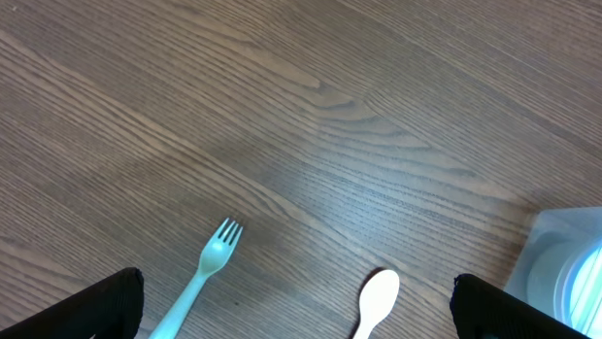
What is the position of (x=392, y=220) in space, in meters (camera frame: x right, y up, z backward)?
(0.092, -0.051, -0.316)

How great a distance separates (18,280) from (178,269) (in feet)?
0.48

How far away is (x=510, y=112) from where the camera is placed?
1.104ft

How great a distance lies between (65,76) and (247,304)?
289 millimetres

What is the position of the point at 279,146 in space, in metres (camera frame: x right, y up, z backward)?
(-0.022, 0.023, -0.317)

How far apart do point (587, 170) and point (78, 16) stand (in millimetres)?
558

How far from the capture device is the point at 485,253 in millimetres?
319

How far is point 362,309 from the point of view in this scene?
30.1 centimetres

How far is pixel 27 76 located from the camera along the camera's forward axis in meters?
0.31

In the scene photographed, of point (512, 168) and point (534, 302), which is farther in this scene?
point (512, 168)

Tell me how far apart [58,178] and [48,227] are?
4.8 centimetres

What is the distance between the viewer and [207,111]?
31.7 cm

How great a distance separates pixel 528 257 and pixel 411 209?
128 mm

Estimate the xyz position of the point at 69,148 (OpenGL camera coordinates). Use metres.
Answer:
(-0.226, 0.021, -0.305)

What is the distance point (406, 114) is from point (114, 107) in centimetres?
29.6

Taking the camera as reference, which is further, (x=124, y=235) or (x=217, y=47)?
(x=217, y=47)

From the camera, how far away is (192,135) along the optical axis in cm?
31.3

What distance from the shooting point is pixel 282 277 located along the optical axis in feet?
1.00

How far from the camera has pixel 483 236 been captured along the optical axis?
32.0cm

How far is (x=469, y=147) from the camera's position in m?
0.33
